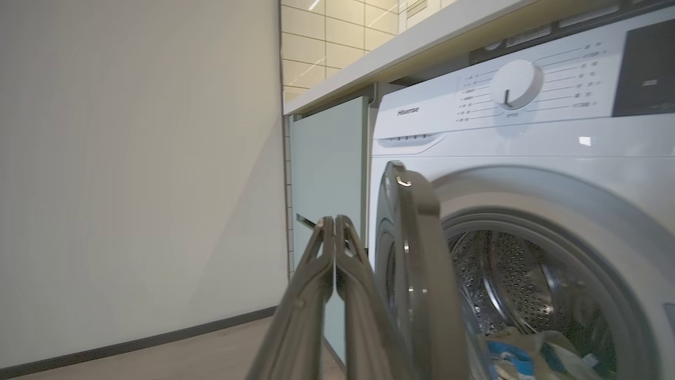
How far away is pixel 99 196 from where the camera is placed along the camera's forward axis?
0.886 m

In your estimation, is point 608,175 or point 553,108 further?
point 553,108

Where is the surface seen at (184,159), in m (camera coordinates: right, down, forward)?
(-0.574, -0.105, 0.975)

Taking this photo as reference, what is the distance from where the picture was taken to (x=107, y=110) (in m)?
0.862

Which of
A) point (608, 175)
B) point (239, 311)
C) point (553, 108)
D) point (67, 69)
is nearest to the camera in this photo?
point (608, 175)

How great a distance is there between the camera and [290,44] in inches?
40.57

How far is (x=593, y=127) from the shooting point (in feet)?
0.749

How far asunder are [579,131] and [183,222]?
114.4 centimetres

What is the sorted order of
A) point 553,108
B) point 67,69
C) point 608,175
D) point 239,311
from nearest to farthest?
point 608,175
point 553,108
point 67,69
point 239,311

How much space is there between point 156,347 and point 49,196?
2.204ft

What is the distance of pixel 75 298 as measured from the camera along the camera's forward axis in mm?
894

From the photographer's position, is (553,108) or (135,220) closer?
(553,108)

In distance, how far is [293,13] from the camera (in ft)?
3.362

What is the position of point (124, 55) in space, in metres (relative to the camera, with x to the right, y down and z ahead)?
(-0.724, -0.453, 0.858)

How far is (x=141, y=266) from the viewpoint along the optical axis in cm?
96.8

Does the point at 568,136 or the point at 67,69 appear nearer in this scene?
the point at 568,136

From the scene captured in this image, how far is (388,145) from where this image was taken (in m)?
0.535

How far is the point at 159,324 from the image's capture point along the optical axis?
3.345ft

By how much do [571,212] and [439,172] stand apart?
0.182m

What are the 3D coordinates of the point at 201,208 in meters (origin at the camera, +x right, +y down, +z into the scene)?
(-0.533, 0.083, 1.022)

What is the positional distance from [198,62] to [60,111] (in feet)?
1.554

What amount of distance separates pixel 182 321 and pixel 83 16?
3.816 feet

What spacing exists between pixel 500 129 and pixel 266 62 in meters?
0.969
